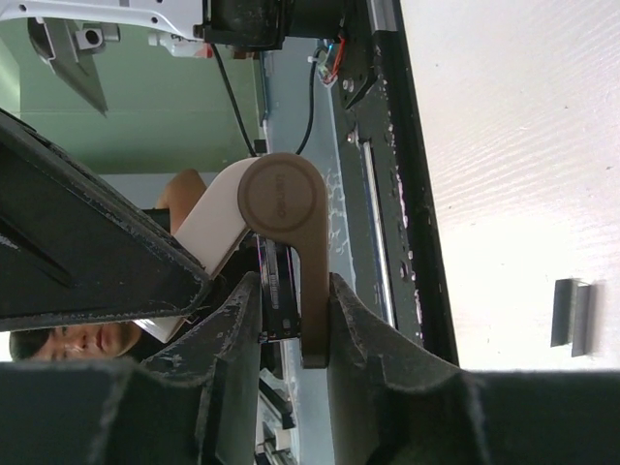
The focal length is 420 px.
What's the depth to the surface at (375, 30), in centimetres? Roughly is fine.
~37 cm
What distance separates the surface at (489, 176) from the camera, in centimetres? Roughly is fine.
~26 cm
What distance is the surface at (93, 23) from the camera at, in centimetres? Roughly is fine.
~80 cm
